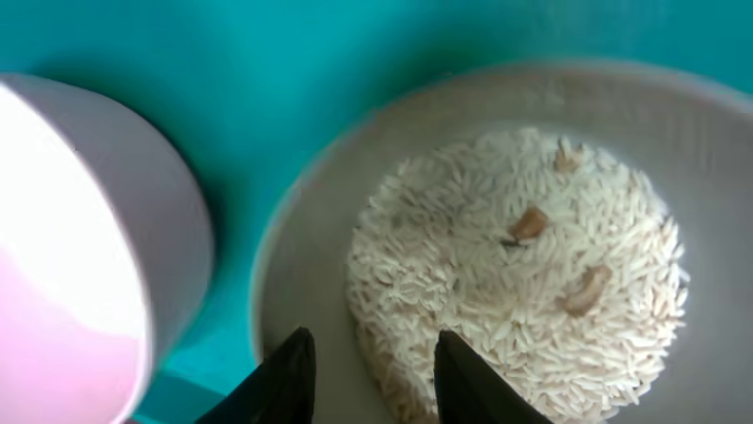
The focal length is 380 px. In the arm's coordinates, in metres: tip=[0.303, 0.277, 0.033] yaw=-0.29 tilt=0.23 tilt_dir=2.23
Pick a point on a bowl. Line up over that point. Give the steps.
Bowl: pixel (82, 358)
Going straight down, the gripper lands at: (388, 297)
Error right in the image ≈ -0.115 m
Error up in the image ≈ -0.034 m
Image right, in the arm's axes = (cos(yaw), sin(yaw)) = (cos(-0.29), sin(-0.29)) = (0.958, -0.286)
Image up, in the arm's axes = (-sin(yaw), cos(yaw)) = (0.286, 0.958)
Move = error right · image right + error up · image up = -0.115 · (0.958, -0.286) + (-0.034) · (0.286, 0.958) = (-0.120, 0.000) m
Target = tip + move = (0.303, 0.277) + (-0.120, 0.000) = (0.183, 0.277) m
Length of the move = √((-0.120)² + 0.000²) = 0.120 m
Lined up before moving (within 0.02 m)? 0.120 ≥ 0.02, so no
